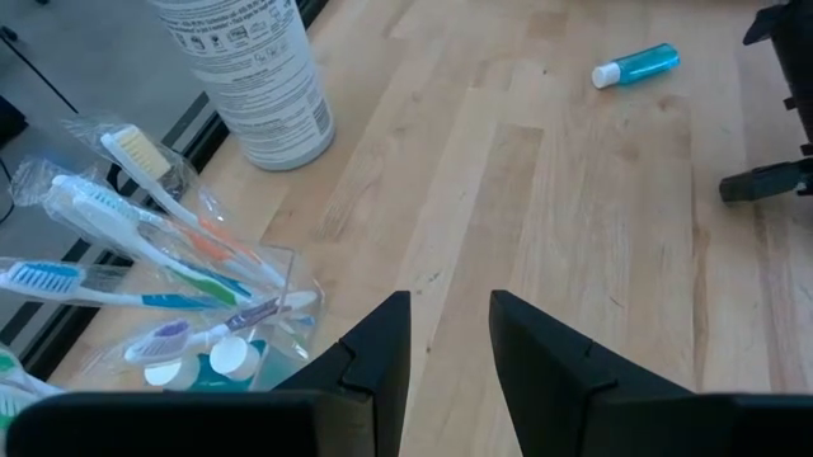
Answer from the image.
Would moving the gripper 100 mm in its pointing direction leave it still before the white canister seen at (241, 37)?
Yes
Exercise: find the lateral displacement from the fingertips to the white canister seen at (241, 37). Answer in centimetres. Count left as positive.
14
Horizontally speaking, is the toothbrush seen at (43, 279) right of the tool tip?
No
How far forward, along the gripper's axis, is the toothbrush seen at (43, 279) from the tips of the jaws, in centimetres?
9
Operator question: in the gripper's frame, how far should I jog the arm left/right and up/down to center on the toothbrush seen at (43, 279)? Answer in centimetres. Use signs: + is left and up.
[20, -4]
